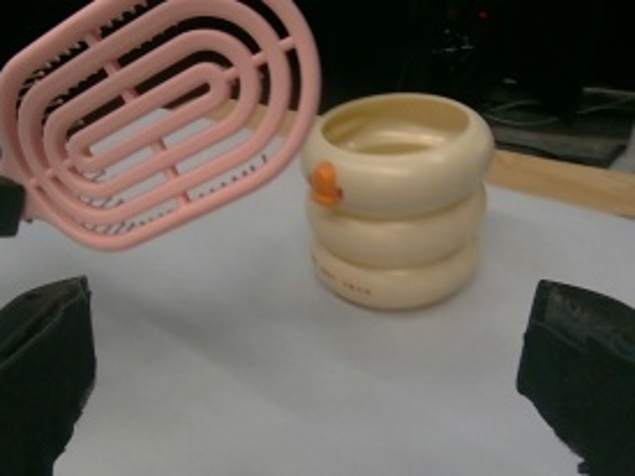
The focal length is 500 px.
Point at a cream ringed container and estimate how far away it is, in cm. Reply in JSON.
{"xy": [396, 202], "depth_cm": 24.4}
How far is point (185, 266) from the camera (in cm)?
36.9
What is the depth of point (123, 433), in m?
0.263
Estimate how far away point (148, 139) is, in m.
0.186
